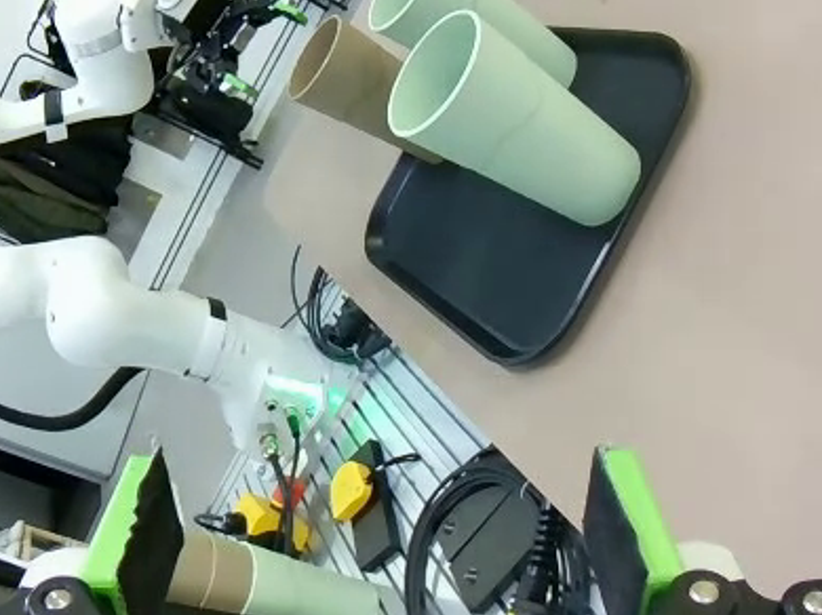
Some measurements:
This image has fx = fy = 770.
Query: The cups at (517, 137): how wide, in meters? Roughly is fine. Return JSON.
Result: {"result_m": 0.08}
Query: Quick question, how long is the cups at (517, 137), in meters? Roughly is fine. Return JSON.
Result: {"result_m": 0.17}
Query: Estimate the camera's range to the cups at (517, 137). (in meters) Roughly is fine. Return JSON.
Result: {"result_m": 0.44}
